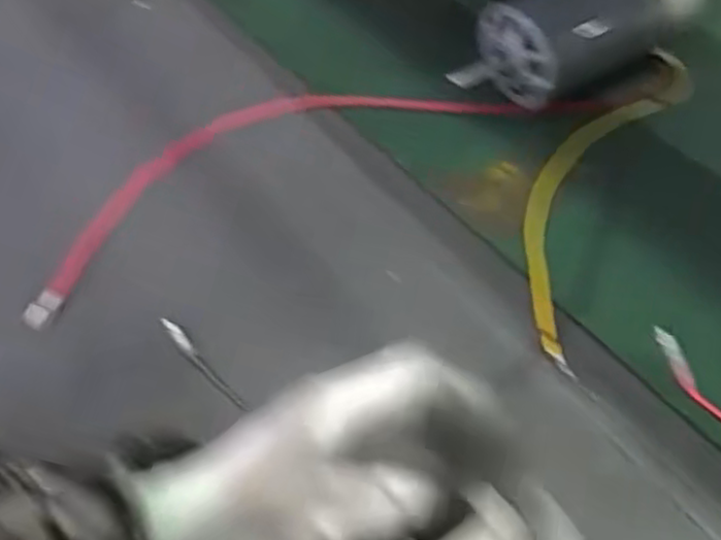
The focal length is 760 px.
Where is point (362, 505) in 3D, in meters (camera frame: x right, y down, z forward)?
(0.002, 0.085, 0.286)

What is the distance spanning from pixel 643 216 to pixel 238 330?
285mm

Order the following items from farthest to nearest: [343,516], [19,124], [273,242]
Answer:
1. [19,124]
2. [273,242]
3. [343,516]

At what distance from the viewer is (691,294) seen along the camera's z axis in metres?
0.44

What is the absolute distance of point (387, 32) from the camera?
69.0 centimetres

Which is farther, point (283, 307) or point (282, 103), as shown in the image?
point (282, 103)

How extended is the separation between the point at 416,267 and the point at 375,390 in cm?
19.1

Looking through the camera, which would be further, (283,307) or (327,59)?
(327,59)

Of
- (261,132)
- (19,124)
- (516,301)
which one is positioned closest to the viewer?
(516,301)

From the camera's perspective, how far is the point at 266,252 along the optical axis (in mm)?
520

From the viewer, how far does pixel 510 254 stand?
48.2cm

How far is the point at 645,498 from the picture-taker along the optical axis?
1.235ft

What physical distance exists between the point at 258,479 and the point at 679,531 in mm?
212

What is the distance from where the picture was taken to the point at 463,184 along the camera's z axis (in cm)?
52.8

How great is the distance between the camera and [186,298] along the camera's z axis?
554 millimetres

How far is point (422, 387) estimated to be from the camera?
11.89 inches

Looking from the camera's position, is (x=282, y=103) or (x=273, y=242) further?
(x=282, y=103)

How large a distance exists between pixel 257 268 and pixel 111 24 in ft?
1.02

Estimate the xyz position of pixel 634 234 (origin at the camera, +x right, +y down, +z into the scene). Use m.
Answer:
(0.181, -0.023, 0.481)

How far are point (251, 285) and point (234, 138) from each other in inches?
4.47

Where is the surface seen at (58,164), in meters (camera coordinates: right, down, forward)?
(-0.250, -0.091, 0.693)

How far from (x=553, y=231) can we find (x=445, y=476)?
226mm

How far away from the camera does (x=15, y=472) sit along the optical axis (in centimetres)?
33.0
